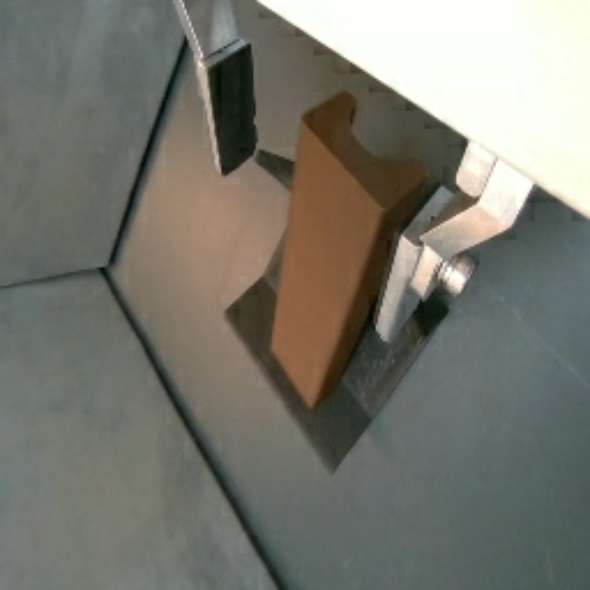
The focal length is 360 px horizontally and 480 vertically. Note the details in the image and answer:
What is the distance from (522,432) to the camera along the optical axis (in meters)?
0.21

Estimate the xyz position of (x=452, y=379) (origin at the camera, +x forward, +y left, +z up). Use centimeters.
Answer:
(23.0, -10.6, -4.1)

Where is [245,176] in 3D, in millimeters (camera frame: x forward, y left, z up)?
(306, 36, 76)

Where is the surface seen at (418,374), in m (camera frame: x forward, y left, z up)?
(0.241, -0.088, -0.040)

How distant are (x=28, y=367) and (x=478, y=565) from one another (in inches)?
17.02

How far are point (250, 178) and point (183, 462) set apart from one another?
209mm

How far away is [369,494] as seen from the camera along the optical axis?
10.46 inches

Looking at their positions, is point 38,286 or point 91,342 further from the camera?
point 38,286

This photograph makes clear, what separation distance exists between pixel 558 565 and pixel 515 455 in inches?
1.96

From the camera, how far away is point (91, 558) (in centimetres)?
31.4

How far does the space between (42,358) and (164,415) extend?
148 mm

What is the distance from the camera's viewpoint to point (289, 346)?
240 millimetres

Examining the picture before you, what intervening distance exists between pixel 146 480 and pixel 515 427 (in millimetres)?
305

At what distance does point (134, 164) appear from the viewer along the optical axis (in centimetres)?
36.8

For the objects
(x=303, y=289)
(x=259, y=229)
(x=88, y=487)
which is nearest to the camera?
(x=303, y=289)

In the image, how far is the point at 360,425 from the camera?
251 mm

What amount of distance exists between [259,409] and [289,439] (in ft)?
0.11

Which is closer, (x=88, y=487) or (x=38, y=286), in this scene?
(x=88, y=487)

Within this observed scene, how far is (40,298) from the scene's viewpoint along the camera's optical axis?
0.41m

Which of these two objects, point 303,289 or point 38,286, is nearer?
point 303,289

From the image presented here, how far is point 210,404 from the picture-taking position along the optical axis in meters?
0.35

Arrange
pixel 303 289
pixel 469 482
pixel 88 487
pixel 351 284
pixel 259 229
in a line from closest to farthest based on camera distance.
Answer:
pixel 351 284
pixel 303 289
pixel 469 482
pixel 259 229
pixel 88 487

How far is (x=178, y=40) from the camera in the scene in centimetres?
32.6
